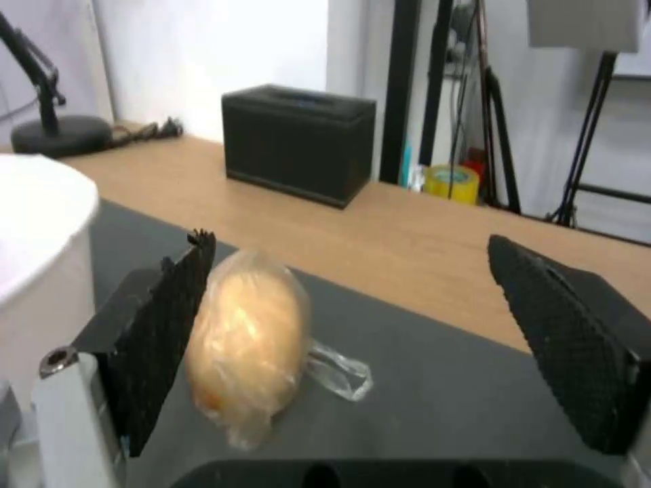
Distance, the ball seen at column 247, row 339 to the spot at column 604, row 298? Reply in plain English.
approx 17.1 cm

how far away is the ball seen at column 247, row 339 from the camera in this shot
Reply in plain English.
It's about 20.0 cm away.

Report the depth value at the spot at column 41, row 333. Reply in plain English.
The spot at column 41, row 333 sits about 17.2 cm away.

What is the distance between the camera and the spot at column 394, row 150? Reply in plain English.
The camera is 66.4 cm from the spot at column 394, row 150.

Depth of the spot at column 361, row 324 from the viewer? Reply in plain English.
Roughly 28.8 cm from the viewpoint.

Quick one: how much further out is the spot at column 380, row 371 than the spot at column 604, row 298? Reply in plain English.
Looks like 16.9 cm.

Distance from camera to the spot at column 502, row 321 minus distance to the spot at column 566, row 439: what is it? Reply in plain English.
Roughly 8.4 cm farther from the camera.

